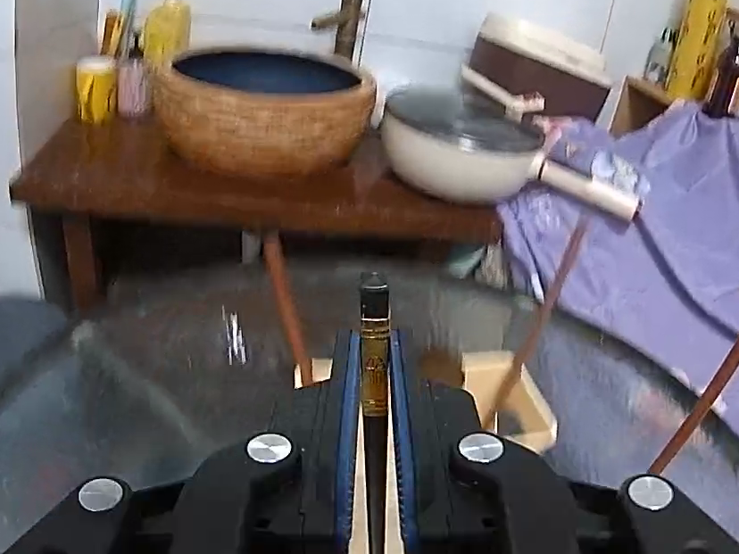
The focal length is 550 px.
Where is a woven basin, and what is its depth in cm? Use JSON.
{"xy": [236, 111], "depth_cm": 76.1}
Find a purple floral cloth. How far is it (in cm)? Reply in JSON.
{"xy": [673, 284], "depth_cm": 80.5}
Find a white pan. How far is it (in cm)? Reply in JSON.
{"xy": [445, 143], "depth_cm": 82.5}
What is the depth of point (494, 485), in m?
0.073
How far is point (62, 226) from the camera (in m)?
0.909
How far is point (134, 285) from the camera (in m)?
0.974
